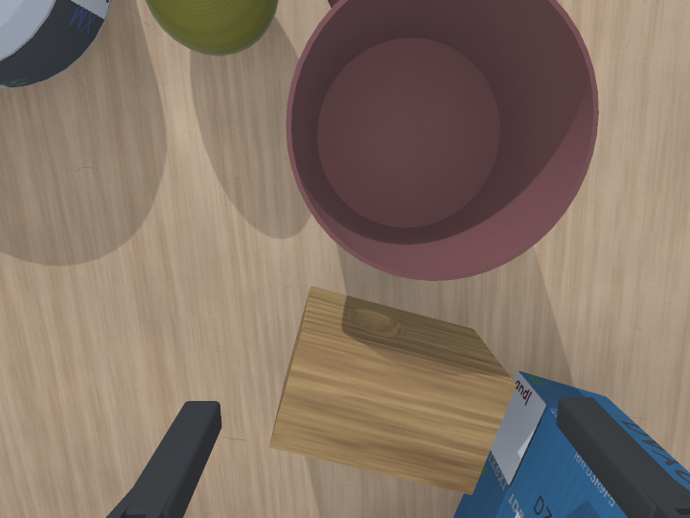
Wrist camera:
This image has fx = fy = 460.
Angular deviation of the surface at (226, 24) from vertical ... 39 deg
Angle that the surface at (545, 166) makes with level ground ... 86 deg
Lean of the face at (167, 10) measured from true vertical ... 42 deg
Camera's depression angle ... 77 deg
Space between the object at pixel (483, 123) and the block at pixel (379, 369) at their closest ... 2.7 cm
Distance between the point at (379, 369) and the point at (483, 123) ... 9.1 cm
